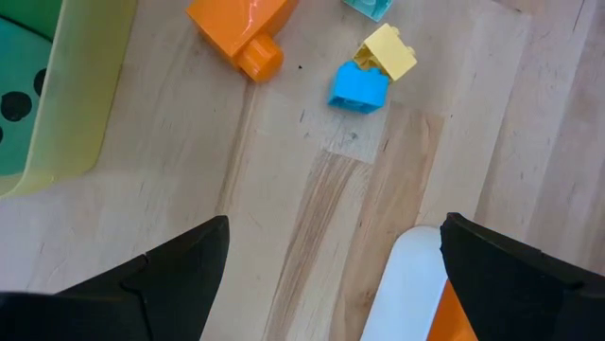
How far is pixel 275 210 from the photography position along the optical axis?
219mm

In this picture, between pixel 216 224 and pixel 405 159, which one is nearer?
pixel 216 224

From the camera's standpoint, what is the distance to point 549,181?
234 millimetres

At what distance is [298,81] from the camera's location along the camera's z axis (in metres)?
0.21

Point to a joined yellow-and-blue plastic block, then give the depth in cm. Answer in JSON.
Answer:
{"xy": [371, 73], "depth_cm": 18.7}

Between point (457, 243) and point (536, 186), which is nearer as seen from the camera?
point (457, 243)

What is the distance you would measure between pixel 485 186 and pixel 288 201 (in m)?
0.15

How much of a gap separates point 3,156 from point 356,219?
0.21 meters

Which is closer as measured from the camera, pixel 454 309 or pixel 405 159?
pixel 454 309

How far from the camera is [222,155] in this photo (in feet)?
0.70

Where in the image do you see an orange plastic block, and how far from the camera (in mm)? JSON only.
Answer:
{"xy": [238, 25], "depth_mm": 179}

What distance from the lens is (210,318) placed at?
0.22 metres

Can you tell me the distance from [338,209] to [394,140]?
6.5 cm

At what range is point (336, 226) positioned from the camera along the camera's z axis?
22.3cm

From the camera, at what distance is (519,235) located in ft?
0.77

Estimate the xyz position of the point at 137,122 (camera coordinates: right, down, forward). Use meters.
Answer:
(-0.114, -0.034, 0.208)

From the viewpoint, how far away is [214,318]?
219mm

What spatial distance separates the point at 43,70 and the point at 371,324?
0.861 ft

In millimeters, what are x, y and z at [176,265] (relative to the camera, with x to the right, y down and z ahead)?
(-30, 22, 71)
